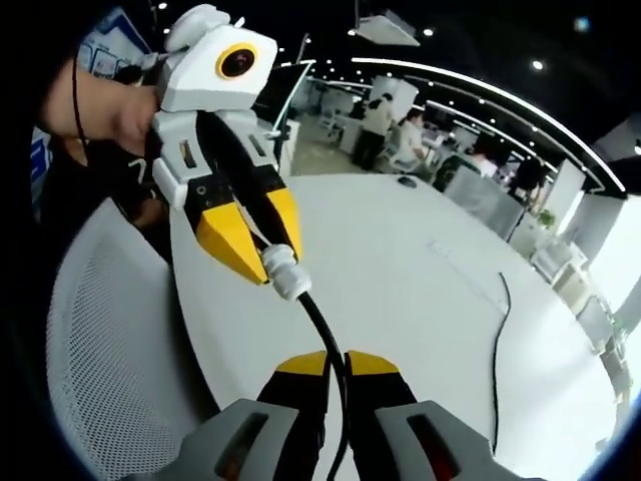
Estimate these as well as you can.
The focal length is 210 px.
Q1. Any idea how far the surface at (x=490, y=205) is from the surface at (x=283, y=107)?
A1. 1.053 m

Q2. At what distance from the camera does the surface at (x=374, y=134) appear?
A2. 3.096 m

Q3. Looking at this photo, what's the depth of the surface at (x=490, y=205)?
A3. 0.864 m

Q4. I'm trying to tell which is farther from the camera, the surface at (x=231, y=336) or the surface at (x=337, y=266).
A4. the surface at (x=337, y=266)

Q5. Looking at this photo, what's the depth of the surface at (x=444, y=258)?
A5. 0.516 m

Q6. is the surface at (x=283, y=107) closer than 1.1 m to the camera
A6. yes

